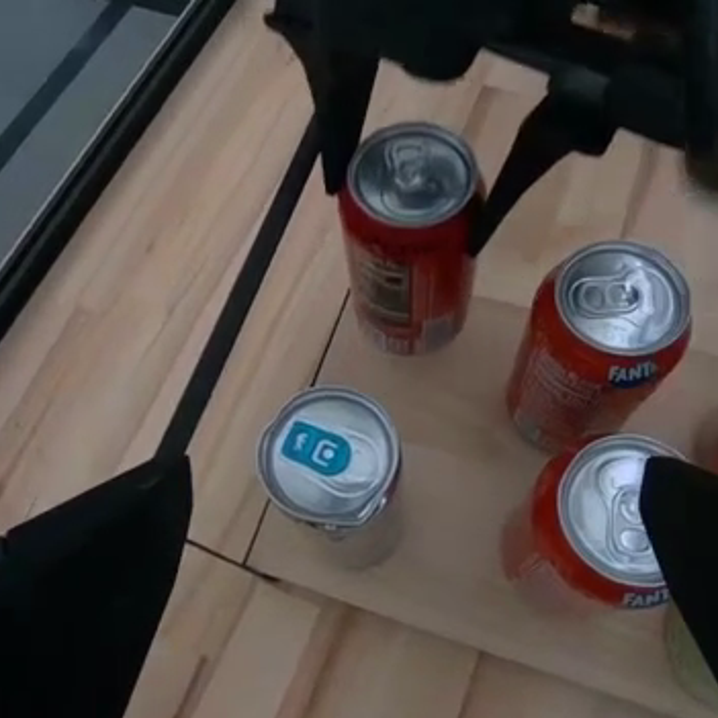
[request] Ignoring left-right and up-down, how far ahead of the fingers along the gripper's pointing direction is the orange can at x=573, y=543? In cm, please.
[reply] The along-axis distance from the fingertips to the orange can at x=573, y=543 works out to 10.2 cm.
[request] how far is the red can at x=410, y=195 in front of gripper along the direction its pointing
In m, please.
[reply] The approach depth from the fingertips to the red can at x=410, y=195 is about 0.184 m.
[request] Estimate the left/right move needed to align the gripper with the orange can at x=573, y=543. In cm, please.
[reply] Lining my fingers up with the orange can at x=573, y=543 takes a sideways move of 6.4 cm right.
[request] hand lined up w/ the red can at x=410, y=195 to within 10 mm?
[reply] nope
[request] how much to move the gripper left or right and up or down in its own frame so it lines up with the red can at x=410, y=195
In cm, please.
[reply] To center the red can at x=410, y=195 on the tool axis, the gripper moves 0.9 cm right and 3.2 cm up.
